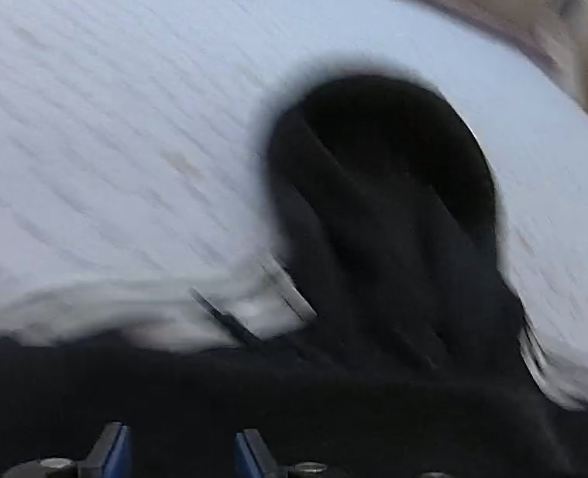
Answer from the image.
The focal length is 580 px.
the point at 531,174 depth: 76.8 centimetres.
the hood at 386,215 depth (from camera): 42.8 centimetres.
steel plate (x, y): Not found.
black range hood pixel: Black range hood not found.
